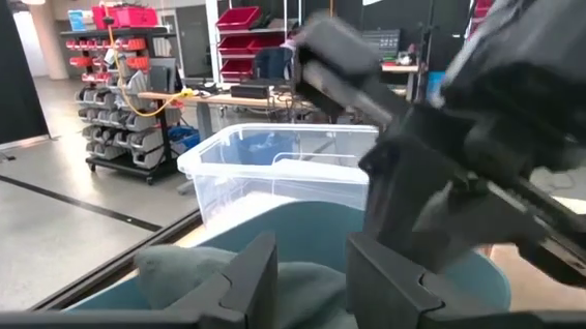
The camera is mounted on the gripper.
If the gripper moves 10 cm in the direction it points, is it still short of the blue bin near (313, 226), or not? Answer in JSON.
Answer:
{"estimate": true}
